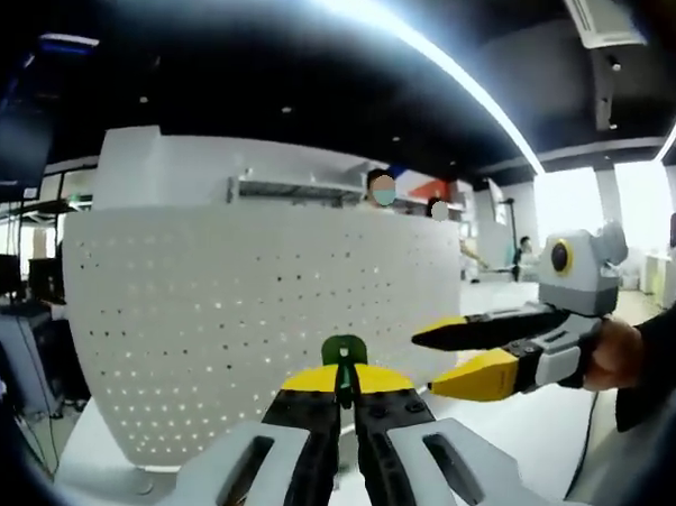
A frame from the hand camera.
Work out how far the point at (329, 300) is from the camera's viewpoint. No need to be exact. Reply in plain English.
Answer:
Looking through the camera, the point at (329, 300) is about 32 cm away.
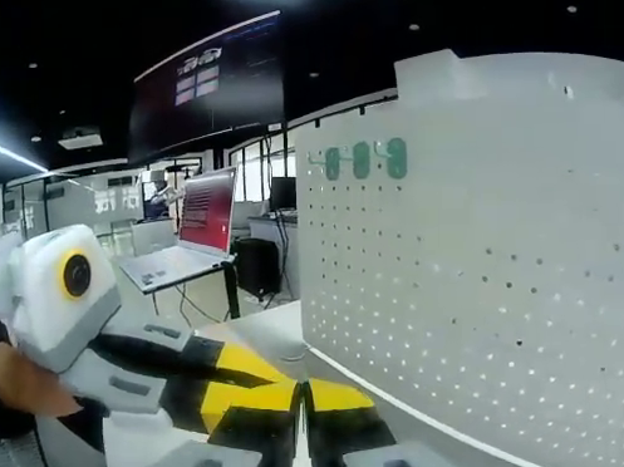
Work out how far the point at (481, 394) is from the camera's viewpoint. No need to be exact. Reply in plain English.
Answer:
Looking through the camera, the point at (481, 394) is about 20 cm away.
